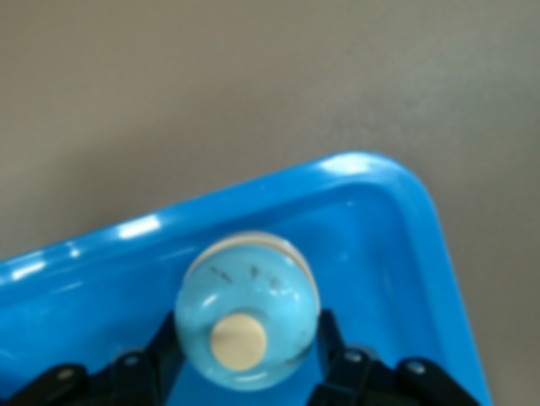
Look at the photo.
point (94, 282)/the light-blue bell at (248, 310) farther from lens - Point (94, 282)
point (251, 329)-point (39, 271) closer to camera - Point (251, 329)
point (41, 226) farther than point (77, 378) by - 8.8 centimeters
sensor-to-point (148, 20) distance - 17.9 centimeters
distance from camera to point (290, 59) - 17.6 centimeters
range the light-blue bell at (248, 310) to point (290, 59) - 13.2 centimeters
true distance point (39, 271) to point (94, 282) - 3.5 centimeters
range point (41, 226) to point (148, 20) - 13.3 centimeters
